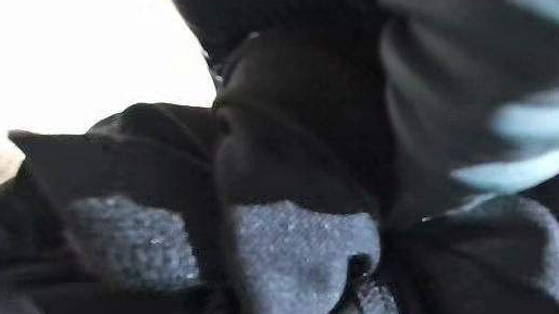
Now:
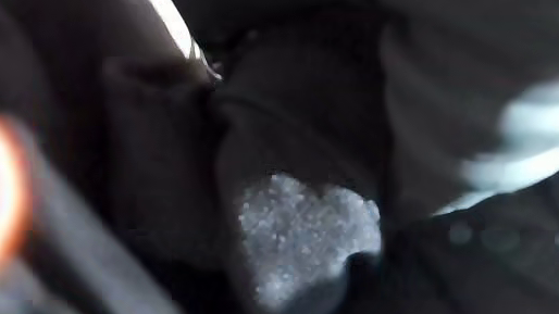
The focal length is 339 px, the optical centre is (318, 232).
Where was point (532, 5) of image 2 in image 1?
on the gripper
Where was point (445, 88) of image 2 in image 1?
on the gripper
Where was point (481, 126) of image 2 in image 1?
on the gripper
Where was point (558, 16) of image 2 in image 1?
on the gripper
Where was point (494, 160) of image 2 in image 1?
moved
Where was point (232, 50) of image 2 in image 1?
on the gripper
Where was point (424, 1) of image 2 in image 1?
on the gripper
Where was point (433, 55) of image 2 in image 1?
on the gripper
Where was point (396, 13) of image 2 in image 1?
on the gripper
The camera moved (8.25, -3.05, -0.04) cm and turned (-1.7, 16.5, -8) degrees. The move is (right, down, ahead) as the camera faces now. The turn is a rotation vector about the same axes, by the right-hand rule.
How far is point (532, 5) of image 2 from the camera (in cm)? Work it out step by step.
Same point in image 1: it moves with the camera, so can't triangulate
Depth by eye ≈ 5.2 cm
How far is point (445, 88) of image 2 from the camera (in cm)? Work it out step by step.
Same point in image 1: it moves with the camera, so can't triangulate
Depth by eye ≈ 7.0 cm
